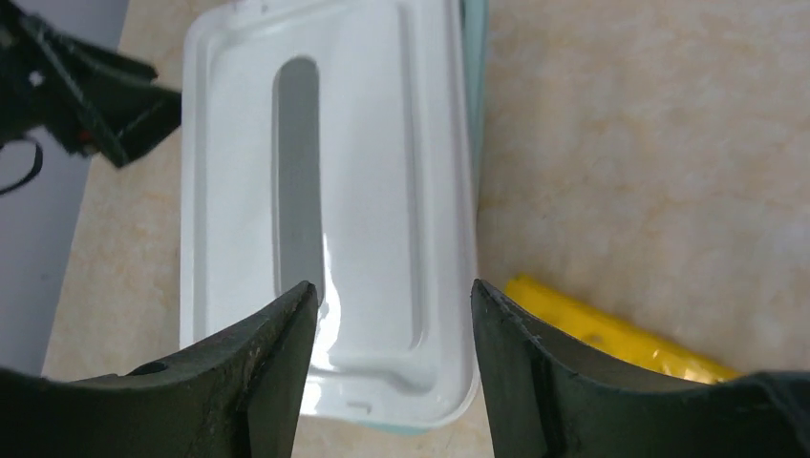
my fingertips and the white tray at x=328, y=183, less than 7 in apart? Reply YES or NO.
YES
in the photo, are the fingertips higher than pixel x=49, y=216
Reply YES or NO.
NO
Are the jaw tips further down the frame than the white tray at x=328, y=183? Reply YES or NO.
YES
